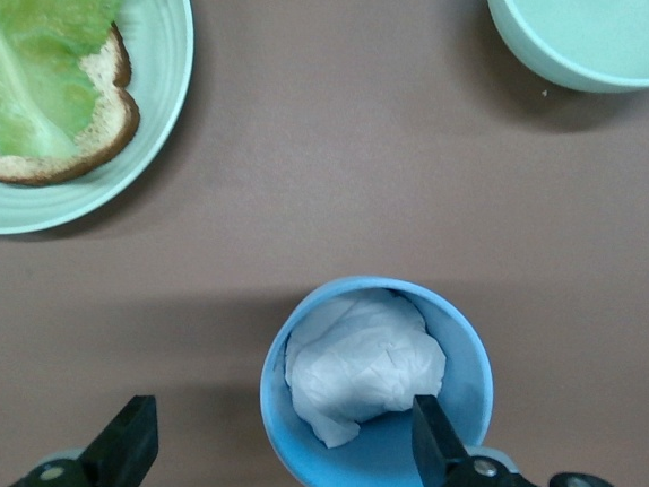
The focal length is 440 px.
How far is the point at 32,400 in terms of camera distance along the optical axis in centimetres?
24.3

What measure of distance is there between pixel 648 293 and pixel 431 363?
163 millimetres

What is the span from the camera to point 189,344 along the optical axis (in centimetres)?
24.7

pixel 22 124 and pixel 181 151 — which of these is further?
pixel 181 151

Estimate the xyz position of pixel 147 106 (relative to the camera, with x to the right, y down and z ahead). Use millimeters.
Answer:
(-98, -76, 239)

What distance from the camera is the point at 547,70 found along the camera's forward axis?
21.3 cm

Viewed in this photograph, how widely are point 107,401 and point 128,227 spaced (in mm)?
100

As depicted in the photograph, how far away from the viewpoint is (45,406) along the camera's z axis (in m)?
0.244

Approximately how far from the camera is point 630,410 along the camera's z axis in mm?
256

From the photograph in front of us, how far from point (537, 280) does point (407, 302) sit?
103mm

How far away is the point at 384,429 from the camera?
18.3 centimetres

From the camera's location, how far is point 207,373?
247mm

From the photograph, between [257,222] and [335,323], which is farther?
[257,222]

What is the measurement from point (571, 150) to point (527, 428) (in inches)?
6.39

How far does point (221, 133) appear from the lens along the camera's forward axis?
0.247m

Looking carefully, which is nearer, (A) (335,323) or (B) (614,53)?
(A) (335,323)

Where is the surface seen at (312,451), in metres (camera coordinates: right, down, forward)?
(-0.004, 0.078, 0.165)
